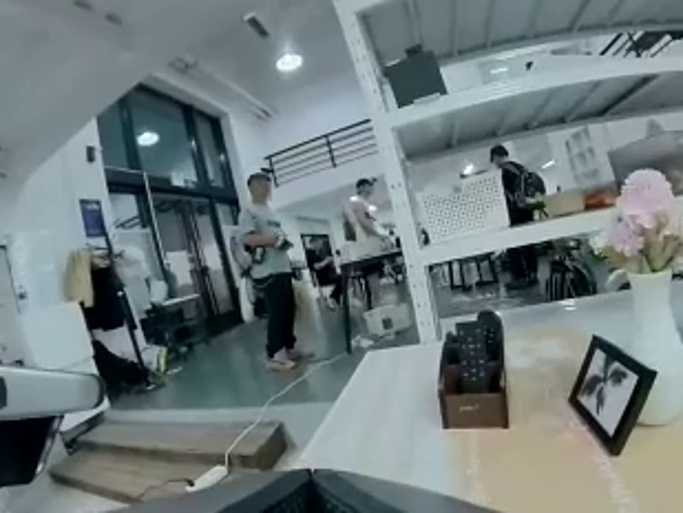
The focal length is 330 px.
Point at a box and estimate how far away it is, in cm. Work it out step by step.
Location: (474, 392)
Opposite edges: (440, 369), (505, 369)
Size in pixels = 505 - 440 = 65 px
Physical size ~ 10.1 cm
Distance from the camera = focal length * physical size / size in pixels = 330 * 10.1 / 65 = 51.3 cm
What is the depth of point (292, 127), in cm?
623.0
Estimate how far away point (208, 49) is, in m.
4.32
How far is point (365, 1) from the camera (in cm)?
83.5
